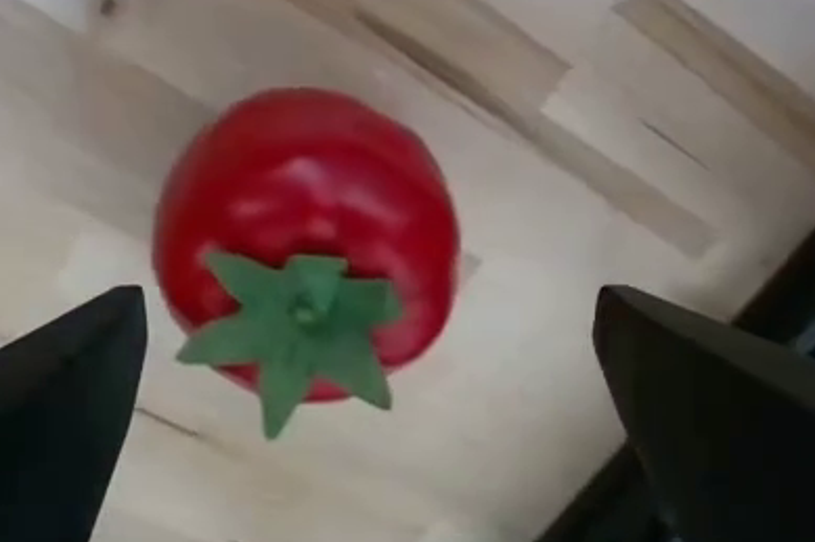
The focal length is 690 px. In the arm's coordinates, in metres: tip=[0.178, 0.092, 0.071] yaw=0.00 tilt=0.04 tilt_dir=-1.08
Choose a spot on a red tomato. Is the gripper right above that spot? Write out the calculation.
Red tomato: pixel (306, 178)
Going straight down, the gripper lands at: (378, 258)
Gap right in the picture ≈ -0.013 m
Gap up in the picture ≈ 0.014 m
Picture right, in the arm's axes = (cos(yaw), sin(yaw)) = (cos(0.00), sin(0.00)) = (1.000, 0.000)
Picture up, in the arm's axes = (-sin(yaw), cos(yaw)) = (0.000, 1.000)
Move = gap right × picture right + gap up × picture up = -0.013 × (1.000, 0.000) + 0.014 × (0.000, 1.000) = (-0.013, 0.014) m
Target = tip + move = (0.178, 0.092) + (-0.013, 0.014) = (0.165, 0.106) m
Distance to move = √((-0.013)² + 0.014²) = 0.019 m
Lined up (within 0.02 m)? 0.019 < 0.02, so yes
